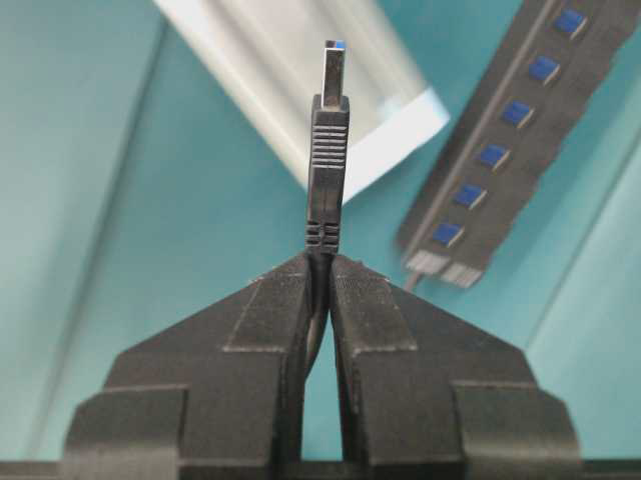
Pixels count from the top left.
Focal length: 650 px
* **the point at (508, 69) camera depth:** 27.7 cm
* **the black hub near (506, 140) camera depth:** 28.5 cm
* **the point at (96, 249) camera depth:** 29.9 cm
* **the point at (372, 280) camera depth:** 12.7 cm
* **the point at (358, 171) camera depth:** 28.3 cm
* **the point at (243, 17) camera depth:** 25.0 cm
